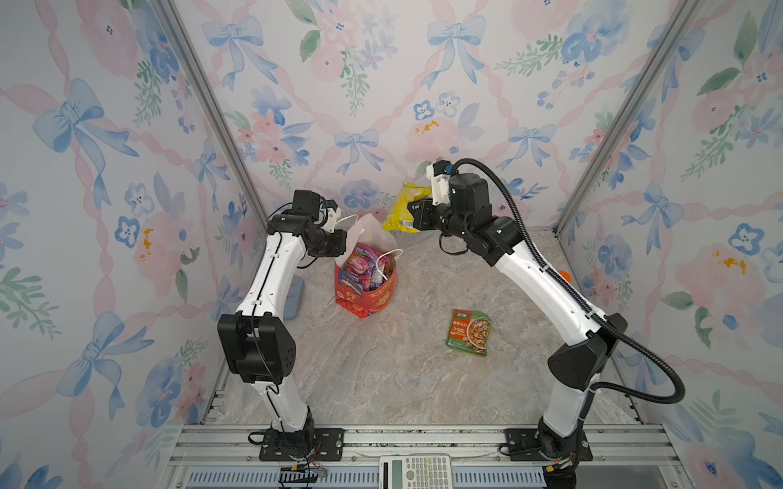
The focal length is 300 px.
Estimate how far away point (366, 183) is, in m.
1.112
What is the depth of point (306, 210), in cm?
66.3
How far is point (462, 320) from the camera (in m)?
0.963
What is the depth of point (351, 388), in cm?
84.4
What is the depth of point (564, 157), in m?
1.032
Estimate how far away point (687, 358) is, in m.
0.719
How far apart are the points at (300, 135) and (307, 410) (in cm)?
79.9
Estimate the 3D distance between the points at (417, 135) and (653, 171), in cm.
66.6
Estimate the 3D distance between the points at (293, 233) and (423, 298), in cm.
55.8
